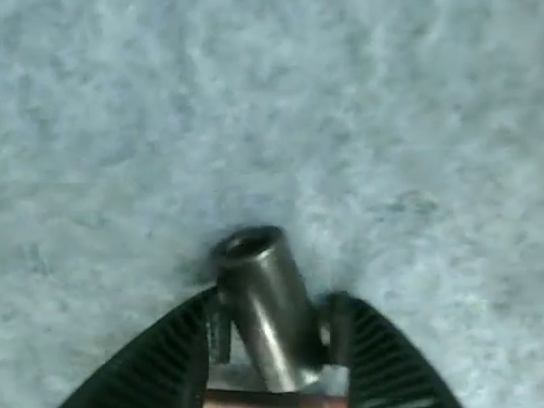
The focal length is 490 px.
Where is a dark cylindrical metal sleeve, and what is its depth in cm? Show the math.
Position in the image: (264, 294)
Endpoints: (237, 231), (302, 387)
Apparent size = √((302 - 237)² + (387 - 231)²) = 169 px
Real size ≈ 3.7 cm
Depth = focal length × real size / apparent size = 490 × 3.7 / 169 = 10.7 cm
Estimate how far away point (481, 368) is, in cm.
12.3
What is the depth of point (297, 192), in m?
0.105
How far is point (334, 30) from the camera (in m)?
0.093
